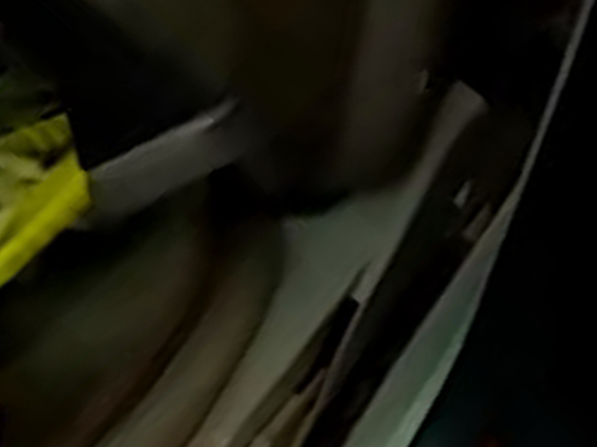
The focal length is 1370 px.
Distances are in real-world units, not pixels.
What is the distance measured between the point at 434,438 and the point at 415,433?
16mm

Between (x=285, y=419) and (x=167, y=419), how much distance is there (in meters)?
0.111

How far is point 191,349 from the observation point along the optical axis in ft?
2.406

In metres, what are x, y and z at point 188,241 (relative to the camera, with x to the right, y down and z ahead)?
(-0.060, 0.010, 0.756)

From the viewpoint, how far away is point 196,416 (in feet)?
2.442

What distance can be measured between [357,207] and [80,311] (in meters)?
0.187

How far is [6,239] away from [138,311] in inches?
3.22

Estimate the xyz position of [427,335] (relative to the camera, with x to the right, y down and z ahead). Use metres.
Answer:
(0.085, 0.074, 0.908)

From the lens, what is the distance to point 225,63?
776mm

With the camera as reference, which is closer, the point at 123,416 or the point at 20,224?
the point at 123,416

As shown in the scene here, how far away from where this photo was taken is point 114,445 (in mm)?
681

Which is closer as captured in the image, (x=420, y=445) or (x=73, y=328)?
(x=73, y=328)

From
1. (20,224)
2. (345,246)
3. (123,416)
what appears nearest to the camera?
(123,416)

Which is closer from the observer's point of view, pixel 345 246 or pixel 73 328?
pixel 73 328

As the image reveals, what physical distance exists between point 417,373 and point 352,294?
90mm

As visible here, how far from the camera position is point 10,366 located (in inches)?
27.95

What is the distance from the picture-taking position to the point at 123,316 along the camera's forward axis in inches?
28.75

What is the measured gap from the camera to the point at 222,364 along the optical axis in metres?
0.760

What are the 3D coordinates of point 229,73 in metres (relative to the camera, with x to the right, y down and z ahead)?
(-0.039, -0.085, 0.778)

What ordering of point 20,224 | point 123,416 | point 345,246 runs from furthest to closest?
point 345,246 → point 20,224 → point 123,416

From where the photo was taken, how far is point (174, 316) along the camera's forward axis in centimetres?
72.0

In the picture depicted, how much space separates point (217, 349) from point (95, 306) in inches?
2.85

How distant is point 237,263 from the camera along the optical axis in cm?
77.6
